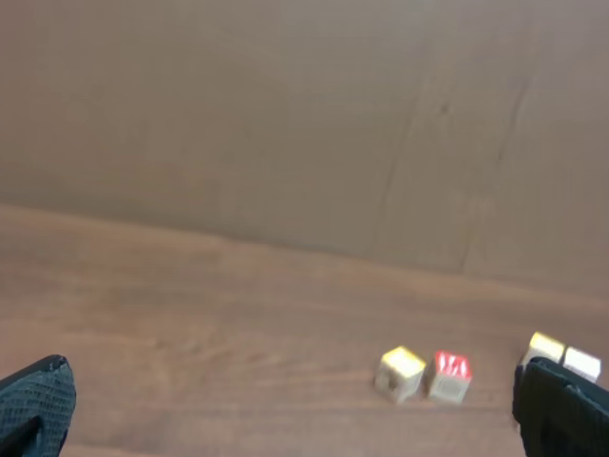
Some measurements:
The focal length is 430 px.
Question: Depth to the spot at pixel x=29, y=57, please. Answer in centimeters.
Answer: 55.7 centimeters.

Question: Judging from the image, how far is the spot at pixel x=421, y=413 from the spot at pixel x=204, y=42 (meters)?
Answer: 0.497 meters.

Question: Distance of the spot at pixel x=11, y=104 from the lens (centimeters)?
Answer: 58.2 centimeters.

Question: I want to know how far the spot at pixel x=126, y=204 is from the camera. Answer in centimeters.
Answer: 63.5 centimeters.

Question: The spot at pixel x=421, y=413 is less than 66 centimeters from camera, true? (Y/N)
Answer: Y.

